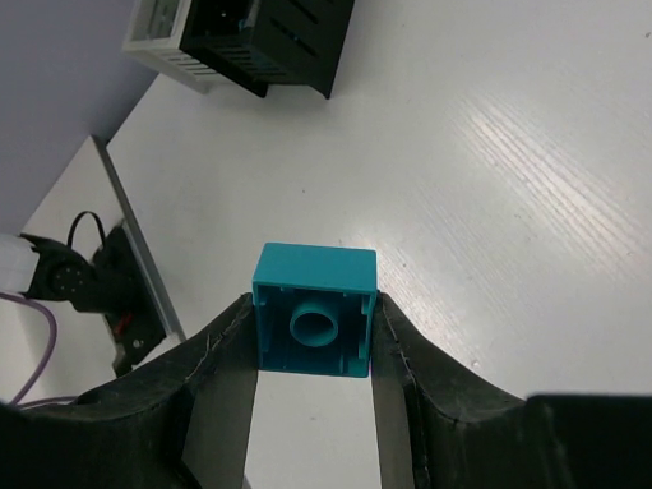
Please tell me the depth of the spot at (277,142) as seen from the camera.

590 millimetres

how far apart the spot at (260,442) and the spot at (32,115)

595 millimetres

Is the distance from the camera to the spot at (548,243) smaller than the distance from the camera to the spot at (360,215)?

yep

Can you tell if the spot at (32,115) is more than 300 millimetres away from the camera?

yep

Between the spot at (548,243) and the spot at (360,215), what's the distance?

182 millimetres

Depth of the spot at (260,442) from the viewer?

531 millimetres

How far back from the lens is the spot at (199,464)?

80 millimetres

